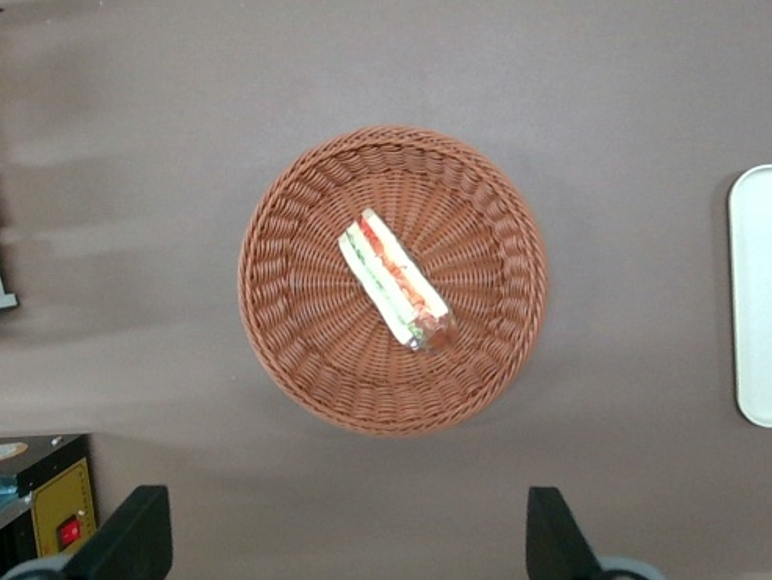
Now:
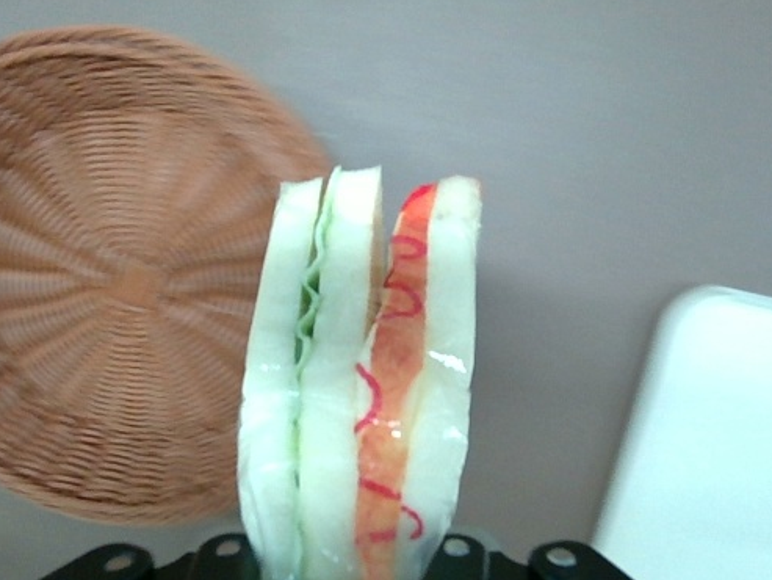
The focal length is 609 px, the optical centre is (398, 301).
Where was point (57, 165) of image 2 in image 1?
[324, 226]
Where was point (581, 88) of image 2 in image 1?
[621, 77]
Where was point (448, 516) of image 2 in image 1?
moved
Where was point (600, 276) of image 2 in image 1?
[673, 186]
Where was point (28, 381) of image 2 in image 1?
[338, 367]
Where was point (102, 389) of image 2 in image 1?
[385, 357]
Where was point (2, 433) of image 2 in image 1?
[337, 398]
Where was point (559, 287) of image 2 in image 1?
[649, 202]
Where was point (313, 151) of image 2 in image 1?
[485, 162]
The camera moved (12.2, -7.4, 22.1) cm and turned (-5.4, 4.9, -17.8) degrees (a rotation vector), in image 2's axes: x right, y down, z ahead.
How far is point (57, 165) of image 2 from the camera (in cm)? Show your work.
In image 1: (324, 226)
Lens distortion: small
Corrected for the turn = (324, 226) rotated by (5.4, -4.9, 17.8) degrees = (306, 138)
Disparity in x = 306 - 57 = 249 px
Pixels from centre = 306 - 398 = -92 px
Depth = (focal length · move right - pixels from centre · move ahead) / disparity = (609 · 12.2 - (-92) · 22.1) / 249 = (7429.8 - (-2033.2)) / 249 = 9463 / 249 = 38.0 cm
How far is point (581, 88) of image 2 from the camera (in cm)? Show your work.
In image 1: (621, 77)
Lens distortion: small
Corrected for the turn = (621, 77) rotated by (5.4, -4.9, 17.8) degrees = (637, 91)
Disparity in x = 637 - 581 = 56 px
Pixels from centre = 637 - 398 = 239 px
Depth = (focal length · move right - pixels from centre · move ahead) / disparity = (609 · 12.2 - 239 · 22.1) / 56 = (7429.8 - 5281.9) / 56 = 2147.9 / 56 = 38.4 cm
